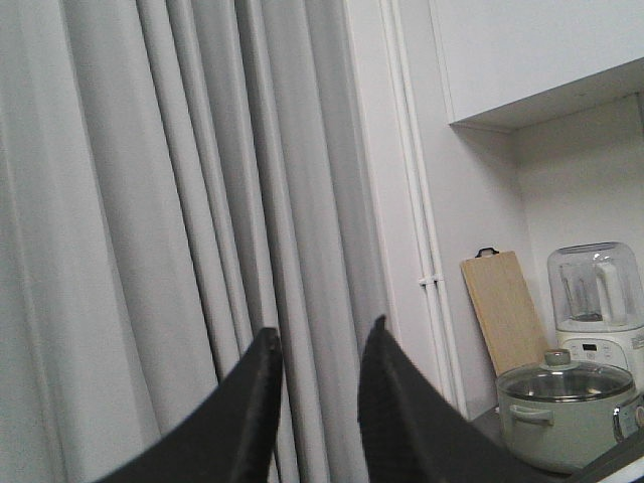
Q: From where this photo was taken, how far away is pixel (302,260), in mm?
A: Approximately 913 millimeters.
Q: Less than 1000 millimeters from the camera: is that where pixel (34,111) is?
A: yes
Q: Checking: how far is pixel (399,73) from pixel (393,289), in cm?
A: Approximately 48.9 centimeters.
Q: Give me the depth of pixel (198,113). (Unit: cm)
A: Around 75.9 centimeters.
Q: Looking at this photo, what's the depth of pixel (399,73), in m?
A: Around 1.137 meters.
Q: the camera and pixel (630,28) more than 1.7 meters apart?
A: no
